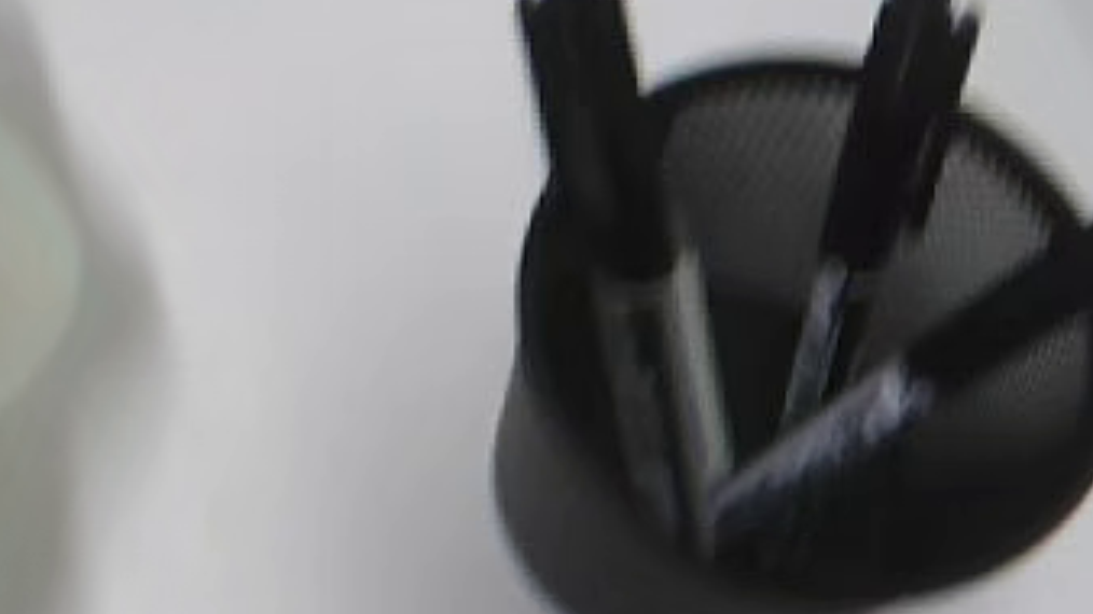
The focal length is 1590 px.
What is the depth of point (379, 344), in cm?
30.1
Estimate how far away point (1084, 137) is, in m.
0.337
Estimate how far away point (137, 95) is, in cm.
30.9
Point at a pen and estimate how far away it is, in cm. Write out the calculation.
Pixel: (916, 66)
Endpoints: (832, 192), (925, 217)
Span in the image = √((925 − 832)² + (217 − 192)²) = 96 px
Physical span ≈ 1.3 cm
Depth = focal length × physical span / span in the image = 1590 × 1.3 / 96 = 21.5 cm
